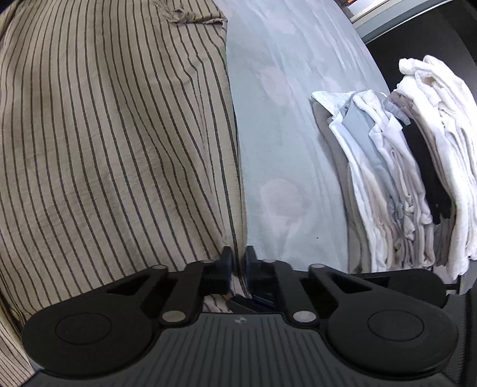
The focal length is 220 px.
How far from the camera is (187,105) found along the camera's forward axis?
7.90 inches

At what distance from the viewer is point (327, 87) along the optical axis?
13.08 inches

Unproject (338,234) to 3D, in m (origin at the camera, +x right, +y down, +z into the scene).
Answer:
(0.138, 0.046, 0.287)

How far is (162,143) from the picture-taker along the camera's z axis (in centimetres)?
18.4

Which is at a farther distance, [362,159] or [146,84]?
[362,159]

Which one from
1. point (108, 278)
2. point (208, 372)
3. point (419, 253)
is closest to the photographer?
point (208, 372)

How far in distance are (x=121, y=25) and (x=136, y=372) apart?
0.980 feet

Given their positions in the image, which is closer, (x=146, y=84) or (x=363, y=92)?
(x=146, y=84)

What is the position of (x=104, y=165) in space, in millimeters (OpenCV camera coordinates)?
(-110, -29, 158)

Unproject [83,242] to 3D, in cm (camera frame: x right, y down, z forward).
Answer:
(-12.3, 3.3, 14.3)

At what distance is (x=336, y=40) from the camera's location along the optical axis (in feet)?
1.32

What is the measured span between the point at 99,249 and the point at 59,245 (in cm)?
3.7

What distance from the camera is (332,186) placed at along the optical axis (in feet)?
0.96

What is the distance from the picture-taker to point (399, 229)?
241 mm

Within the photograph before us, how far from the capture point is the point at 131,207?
6.50 inches

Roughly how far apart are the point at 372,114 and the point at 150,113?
0.832ft

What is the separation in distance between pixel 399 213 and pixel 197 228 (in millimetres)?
245

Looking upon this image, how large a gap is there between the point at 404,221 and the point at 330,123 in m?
0.16

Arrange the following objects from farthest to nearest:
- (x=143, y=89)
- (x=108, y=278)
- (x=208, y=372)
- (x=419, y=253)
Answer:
1. (x=419, y=253)
2. (x=143, y=89)
3. (x=108, y=278)
4. (x=208, y=372)

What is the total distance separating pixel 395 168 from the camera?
222 millimetres

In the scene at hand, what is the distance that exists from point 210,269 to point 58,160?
6.06 inches

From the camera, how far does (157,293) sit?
0.08 metres

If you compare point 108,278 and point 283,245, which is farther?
point 283,245
